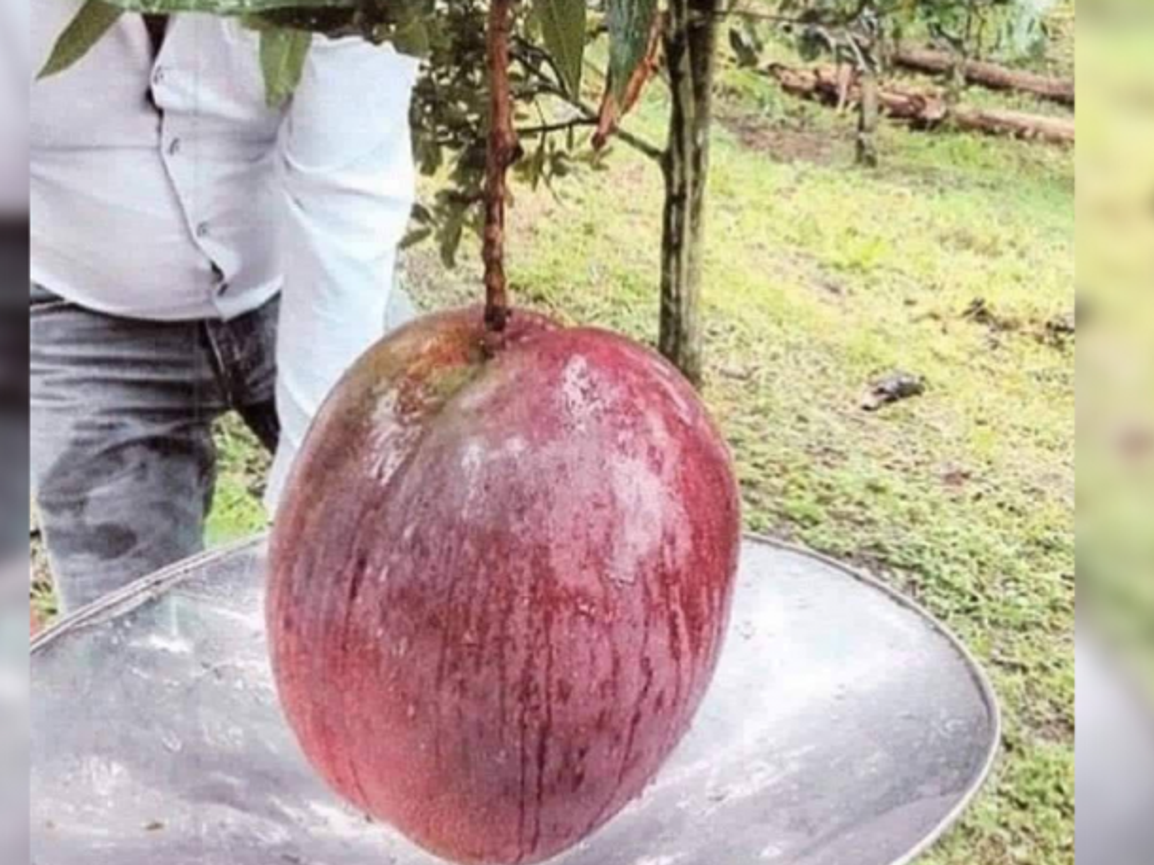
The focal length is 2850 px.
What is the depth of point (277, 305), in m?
2.70
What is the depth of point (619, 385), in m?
2.38
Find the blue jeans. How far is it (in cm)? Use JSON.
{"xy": [137, 434], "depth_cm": 269.7}
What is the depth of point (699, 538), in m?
2.41
